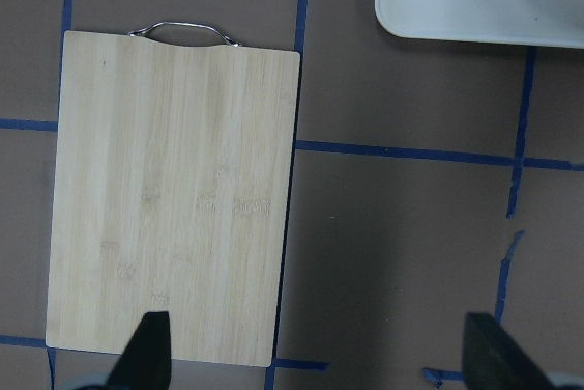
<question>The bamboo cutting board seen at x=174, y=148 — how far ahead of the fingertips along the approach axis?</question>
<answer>34.3 cm</answer>
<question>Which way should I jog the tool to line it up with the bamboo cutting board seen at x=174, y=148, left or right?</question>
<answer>left</answer>
